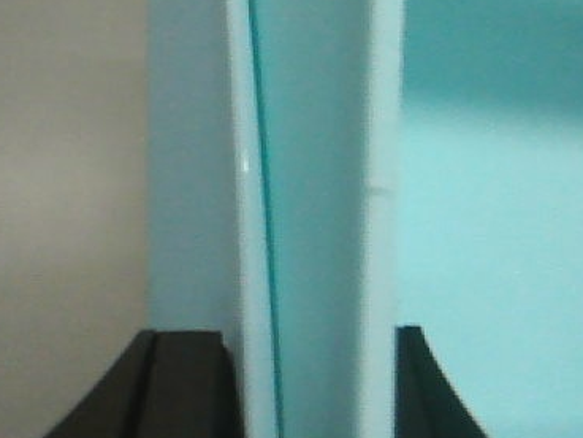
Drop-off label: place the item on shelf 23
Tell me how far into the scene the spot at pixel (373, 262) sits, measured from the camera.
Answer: 8.4 cm.
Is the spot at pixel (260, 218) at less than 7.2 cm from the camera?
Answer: No.
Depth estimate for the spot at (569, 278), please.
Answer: 23.5 cm.
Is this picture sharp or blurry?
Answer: Blurry
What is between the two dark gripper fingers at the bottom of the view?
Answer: A light blue panel-like object with pale edges
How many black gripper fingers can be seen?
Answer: Two
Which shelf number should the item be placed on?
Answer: Shelf 23
